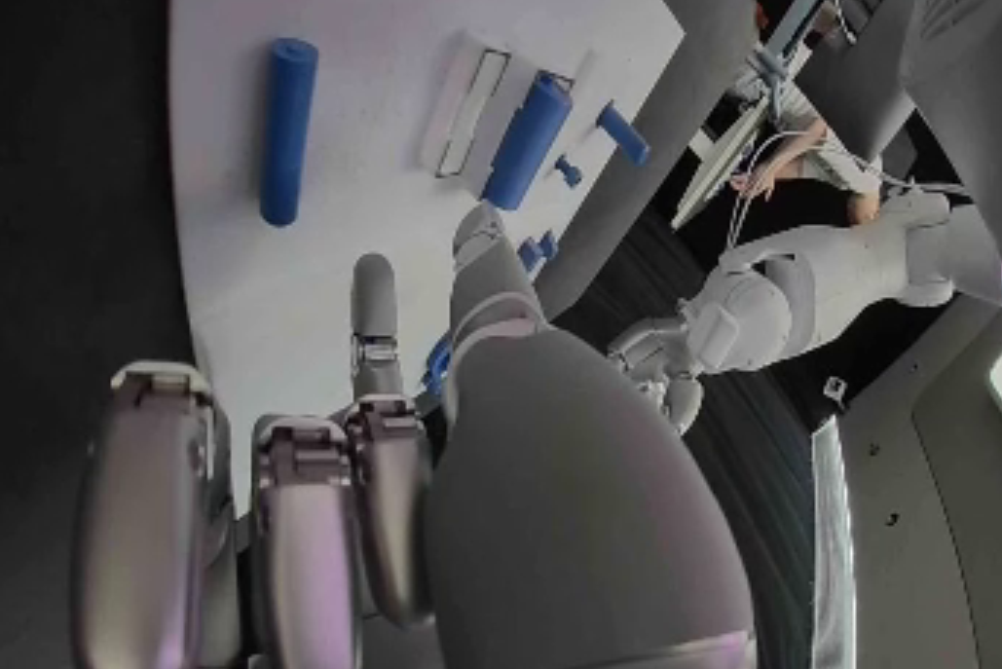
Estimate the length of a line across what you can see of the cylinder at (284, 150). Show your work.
Real size ~ 5.0 cm
Endpoints: (279, 226), (293, 40)
Apparent size = sqrt((293 - 279)**2 + (226 - 40)**2) = 187 px
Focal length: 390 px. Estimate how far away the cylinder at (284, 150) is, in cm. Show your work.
Depth = focal length * real size / apparent size = 390 * 5.0 / 187 = 10.4 cm
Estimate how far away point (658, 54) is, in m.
0.26
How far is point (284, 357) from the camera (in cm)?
20.4
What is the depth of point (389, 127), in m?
0.15
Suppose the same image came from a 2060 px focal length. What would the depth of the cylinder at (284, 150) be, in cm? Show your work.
Depth = focal length * real size / apparent size = 2060 * 5.0 / 187 = 55.1 cm
